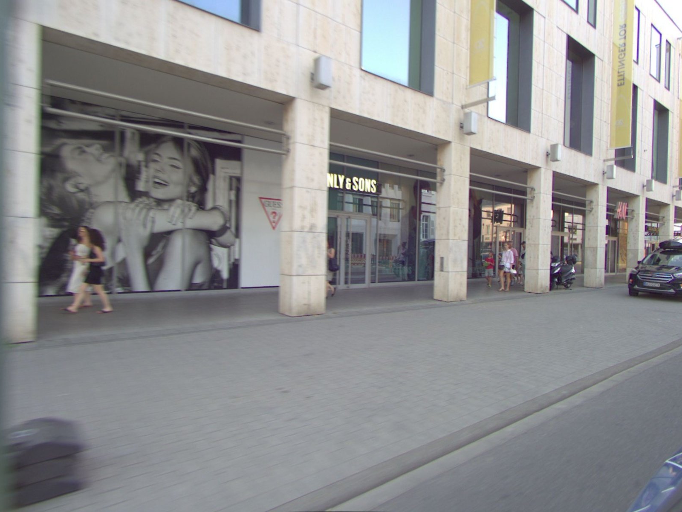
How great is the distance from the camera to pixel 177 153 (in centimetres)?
1018

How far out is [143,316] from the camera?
7.77 m

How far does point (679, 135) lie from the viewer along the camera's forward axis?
24.0 metres

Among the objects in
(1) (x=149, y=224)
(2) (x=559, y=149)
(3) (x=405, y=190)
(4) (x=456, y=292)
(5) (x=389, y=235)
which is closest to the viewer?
(1) (x=149, y=224)

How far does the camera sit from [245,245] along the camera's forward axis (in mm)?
11362

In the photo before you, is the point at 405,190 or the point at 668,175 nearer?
the point at 405,190

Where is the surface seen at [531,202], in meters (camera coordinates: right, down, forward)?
(6.70, -1.82, 14.87)

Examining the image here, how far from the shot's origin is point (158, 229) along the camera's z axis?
9.99 meters

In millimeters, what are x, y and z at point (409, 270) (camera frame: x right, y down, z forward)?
(3161, 662, 19553)

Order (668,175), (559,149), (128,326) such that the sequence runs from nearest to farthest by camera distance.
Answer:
(128,326) → (559,149) → (668,175)

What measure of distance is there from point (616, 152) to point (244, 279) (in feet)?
55.7

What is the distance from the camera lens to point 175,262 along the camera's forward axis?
10251 mm

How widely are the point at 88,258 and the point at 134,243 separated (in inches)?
64.5

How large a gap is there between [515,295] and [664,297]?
5703 mm

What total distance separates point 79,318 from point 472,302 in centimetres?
905

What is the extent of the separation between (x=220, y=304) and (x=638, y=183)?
20.4 m

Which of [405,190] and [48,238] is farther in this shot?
[405,190]

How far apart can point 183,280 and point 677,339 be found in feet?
33.5

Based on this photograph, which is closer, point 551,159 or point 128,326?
point 128,326

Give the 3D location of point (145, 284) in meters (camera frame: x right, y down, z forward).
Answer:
(-4.55, 0.65, 9.87)

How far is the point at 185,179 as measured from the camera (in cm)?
1029

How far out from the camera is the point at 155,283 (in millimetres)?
9943

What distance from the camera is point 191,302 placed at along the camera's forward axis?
9.47 m
